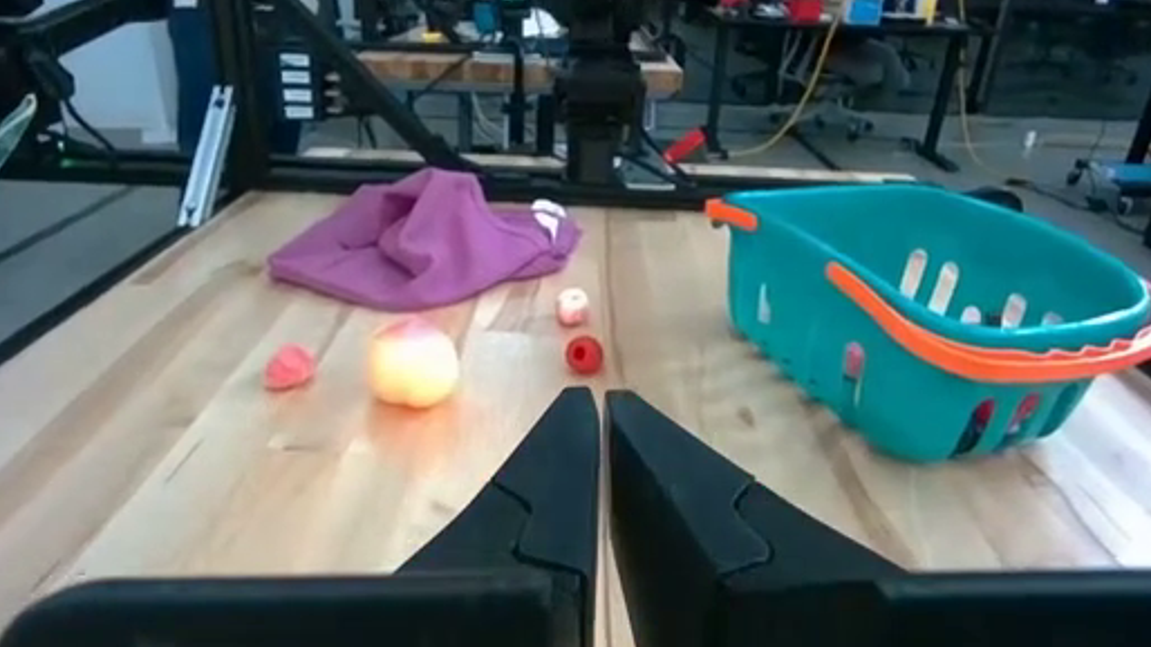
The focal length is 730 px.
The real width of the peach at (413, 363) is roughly 0.049m.
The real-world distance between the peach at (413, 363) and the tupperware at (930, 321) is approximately 0.256m.
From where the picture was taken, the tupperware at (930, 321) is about 0.325m away.
